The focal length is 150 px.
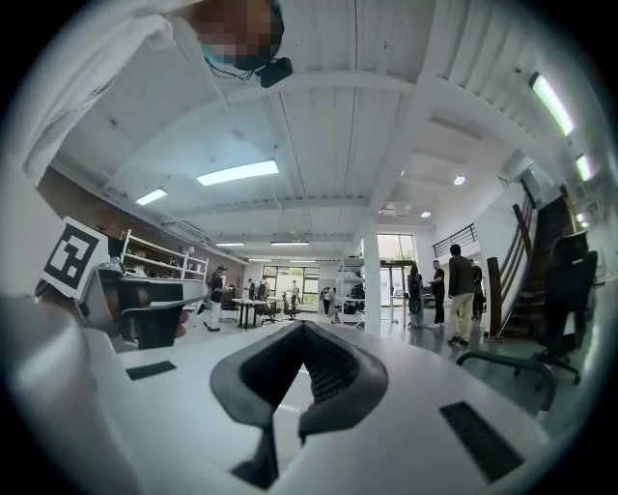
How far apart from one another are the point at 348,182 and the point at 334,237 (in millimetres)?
2107

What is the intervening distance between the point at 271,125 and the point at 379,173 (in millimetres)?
1543

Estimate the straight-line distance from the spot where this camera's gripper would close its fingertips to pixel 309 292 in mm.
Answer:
4736

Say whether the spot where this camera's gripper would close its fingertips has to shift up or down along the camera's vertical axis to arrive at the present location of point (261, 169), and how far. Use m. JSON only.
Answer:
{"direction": "up", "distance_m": 0.961}

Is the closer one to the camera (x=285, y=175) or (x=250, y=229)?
(x=285, y=175)

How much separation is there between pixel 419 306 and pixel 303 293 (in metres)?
3.31

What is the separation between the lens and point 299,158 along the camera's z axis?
1766 mm

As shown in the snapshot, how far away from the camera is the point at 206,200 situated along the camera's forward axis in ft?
8.79

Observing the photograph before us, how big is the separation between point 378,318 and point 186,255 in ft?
17.53

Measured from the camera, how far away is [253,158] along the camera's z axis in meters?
1.74

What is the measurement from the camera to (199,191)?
237.8 cm

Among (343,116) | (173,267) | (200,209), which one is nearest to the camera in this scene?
(343,116)

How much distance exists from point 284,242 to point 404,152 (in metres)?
3.36

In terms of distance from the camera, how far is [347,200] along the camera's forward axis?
8.314ft

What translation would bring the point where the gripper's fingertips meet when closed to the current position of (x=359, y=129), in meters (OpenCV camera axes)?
(0.570, -1.391, 1.185)

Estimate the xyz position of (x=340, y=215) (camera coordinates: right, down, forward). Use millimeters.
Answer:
(703, -779, 3142)

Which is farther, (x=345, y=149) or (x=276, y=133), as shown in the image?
(x=345, y=149)

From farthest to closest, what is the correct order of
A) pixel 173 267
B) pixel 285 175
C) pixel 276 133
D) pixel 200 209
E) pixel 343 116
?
1. pixel 173 267
2. pixel 200 209
3. pixel 285 175
4. pixel 276 133
5. pixel 343 116

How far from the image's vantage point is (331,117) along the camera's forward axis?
3.935ft

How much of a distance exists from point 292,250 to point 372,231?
99.75 inches

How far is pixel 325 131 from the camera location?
136.3cm

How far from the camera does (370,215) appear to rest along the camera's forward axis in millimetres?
2606

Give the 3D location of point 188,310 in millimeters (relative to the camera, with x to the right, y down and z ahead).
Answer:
(-3816, 1927, 3685)

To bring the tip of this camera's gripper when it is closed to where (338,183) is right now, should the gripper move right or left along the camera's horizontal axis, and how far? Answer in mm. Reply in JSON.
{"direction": "right", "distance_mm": 488}

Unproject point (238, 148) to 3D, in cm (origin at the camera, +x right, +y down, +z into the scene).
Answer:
(-90.2, -132.0, 156.2)

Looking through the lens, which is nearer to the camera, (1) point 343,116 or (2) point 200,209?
(1) point 343,116

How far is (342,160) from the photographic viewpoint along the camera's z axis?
1.77 metres
